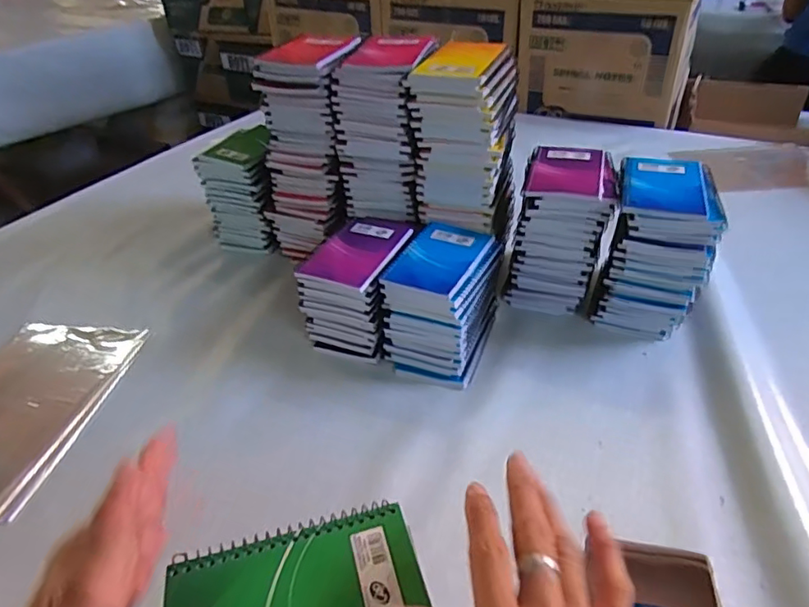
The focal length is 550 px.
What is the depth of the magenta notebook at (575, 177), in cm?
64.7
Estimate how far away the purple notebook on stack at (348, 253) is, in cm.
62.2
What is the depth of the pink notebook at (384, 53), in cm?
65.3
